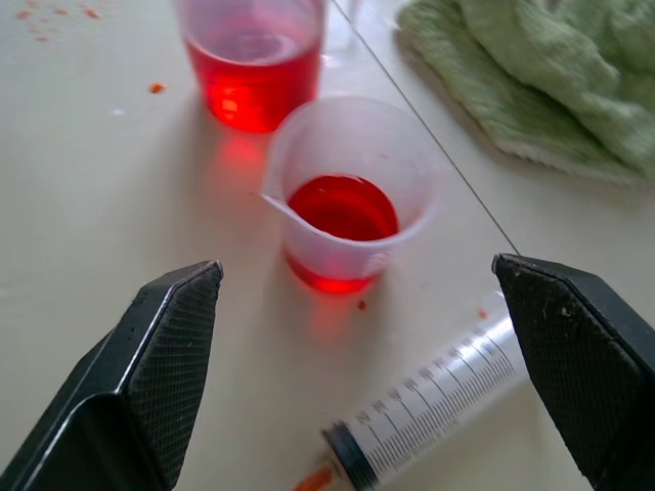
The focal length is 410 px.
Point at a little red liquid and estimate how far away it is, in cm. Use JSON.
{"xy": [344, 207], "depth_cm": 23.9}
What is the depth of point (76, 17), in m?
0.313
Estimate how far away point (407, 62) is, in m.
0.326
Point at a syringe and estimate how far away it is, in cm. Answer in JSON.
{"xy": [405, 423], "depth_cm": 19.7}
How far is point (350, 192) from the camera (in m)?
0.238
